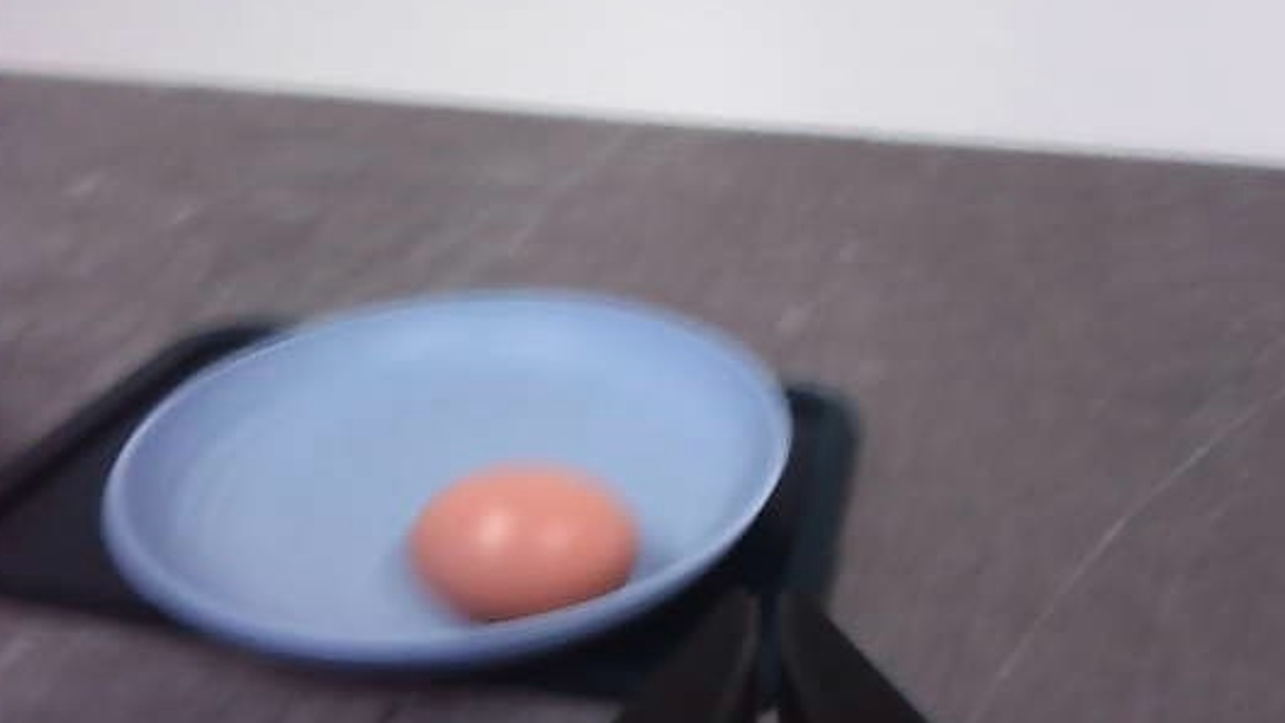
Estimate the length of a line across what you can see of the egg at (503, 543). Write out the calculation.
Actual span ≈ 5.7 cm
Opposite edges: (415, 566), (630, 512)
Span in pixels = √((630 − 415)² + (566 − 512)²) = 222 px
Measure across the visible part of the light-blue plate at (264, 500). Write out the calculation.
Actual span ≈ 18.9 cm
Opposite edges: (106, 496), (782, 464)
Span in pixels = √((782 − 106)² + (496 − 464)²) = 677 px
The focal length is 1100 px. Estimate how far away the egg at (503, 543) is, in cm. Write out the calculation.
Depth = focal length × actual span / span in pixels = 1100 × 5.7 / 222 = 28.2 cm
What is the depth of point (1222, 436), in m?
0.417
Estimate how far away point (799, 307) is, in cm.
50.2
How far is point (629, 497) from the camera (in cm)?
35.7
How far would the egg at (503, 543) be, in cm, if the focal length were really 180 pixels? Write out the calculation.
Depth = focal length × actual span / span in pixels = 180 × 5.7 / 222 = 4.6 cm
